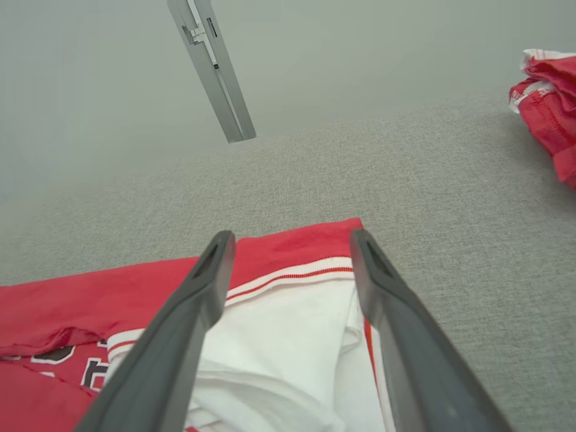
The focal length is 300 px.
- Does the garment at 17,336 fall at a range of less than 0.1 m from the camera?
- No
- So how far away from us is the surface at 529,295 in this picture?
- Approx. 0.161 m
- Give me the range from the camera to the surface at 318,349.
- Approx. 0.148 m
